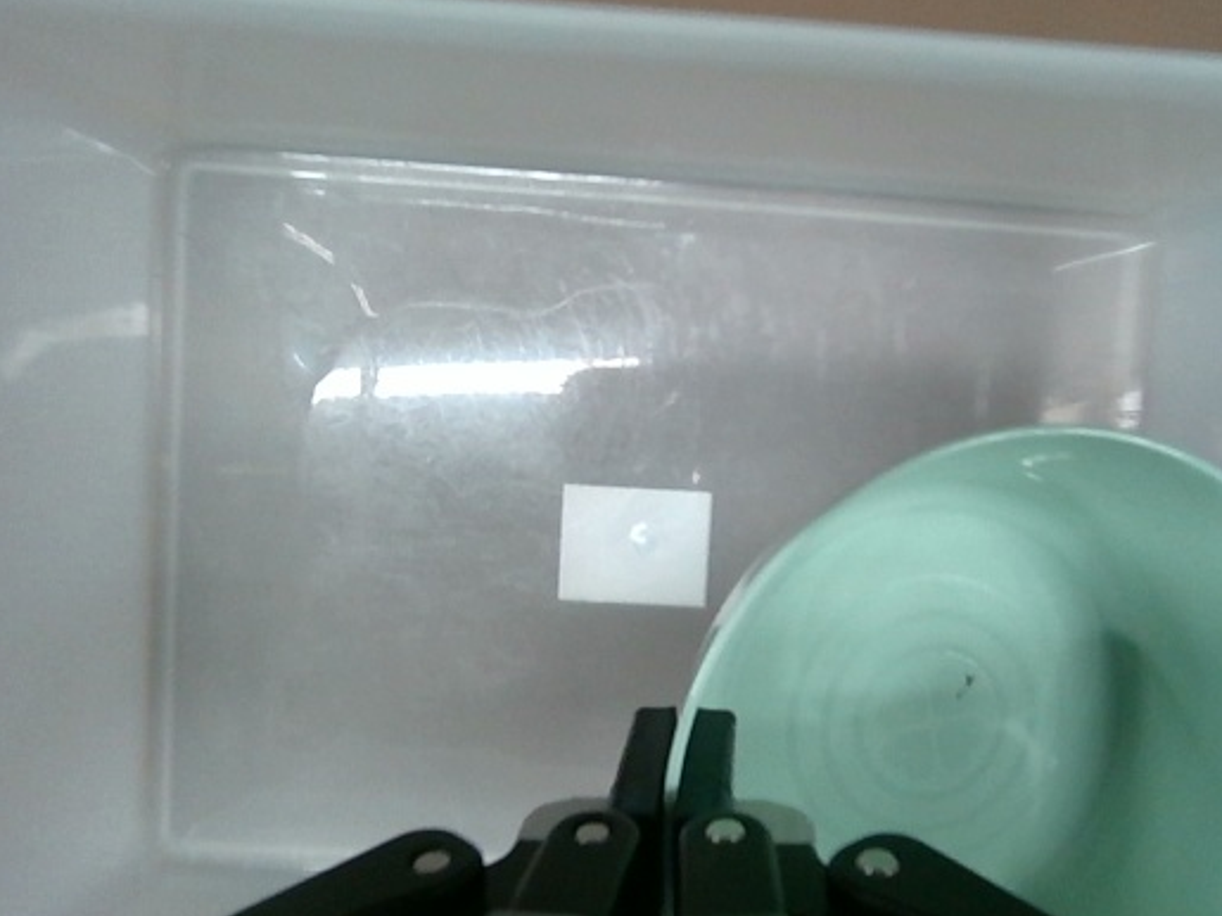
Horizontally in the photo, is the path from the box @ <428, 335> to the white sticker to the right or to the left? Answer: right
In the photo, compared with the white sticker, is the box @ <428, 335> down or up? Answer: up
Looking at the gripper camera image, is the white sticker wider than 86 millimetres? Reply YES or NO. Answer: NO
